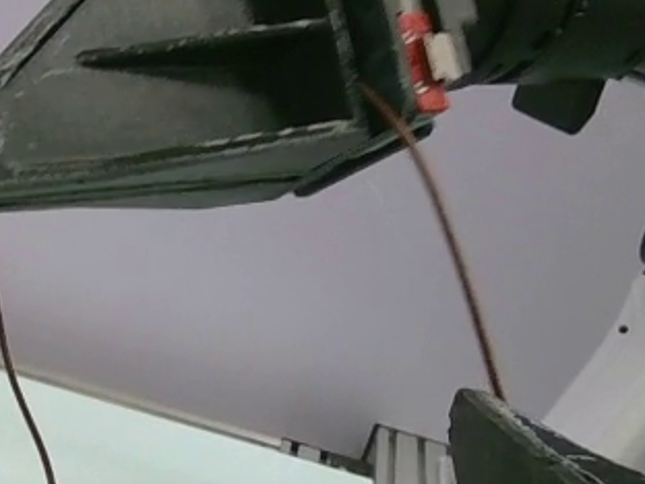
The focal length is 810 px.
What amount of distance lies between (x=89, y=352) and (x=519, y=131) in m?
0.466

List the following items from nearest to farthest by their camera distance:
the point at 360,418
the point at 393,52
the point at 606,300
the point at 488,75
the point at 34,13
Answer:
the point at 393,52 → the point at 488,75 → the point at 34,13 → the point at 606,300 → the point at 360,418

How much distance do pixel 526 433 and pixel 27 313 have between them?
76.2 centimetres

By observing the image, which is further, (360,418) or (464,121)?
(360,418)

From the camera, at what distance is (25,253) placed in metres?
0.781

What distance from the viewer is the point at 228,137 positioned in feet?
0.522

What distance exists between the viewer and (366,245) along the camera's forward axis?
0.755 m

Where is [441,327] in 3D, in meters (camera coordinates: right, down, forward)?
(0.111, 0.082, 0.780)

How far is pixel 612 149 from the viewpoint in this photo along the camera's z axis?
0.705 meters

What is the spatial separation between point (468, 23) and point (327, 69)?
30 mm

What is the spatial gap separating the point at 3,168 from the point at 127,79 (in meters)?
0.030

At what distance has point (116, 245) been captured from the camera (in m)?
0.771

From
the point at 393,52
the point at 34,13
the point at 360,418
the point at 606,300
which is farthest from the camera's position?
the point at 360,418

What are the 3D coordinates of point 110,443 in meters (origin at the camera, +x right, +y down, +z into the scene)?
(-0.190, 0.181, 0.698)

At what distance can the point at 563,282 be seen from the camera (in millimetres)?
749

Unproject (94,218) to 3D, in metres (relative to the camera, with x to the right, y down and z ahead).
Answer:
(-0.220, -0.023, 0.764)

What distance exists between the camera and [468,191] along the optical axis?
0.726 meters

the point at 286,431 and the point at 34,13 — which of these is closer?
the point at 34,13

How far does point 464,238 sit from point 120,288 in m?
0.331

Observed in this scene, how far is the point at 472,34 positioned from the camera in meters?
0.202

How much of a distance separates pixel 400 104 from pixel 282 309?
0.634 m

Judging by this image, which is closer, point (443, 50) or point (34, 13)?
point (443, 50)

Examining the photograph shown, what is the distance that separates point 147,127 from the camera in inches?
5.95
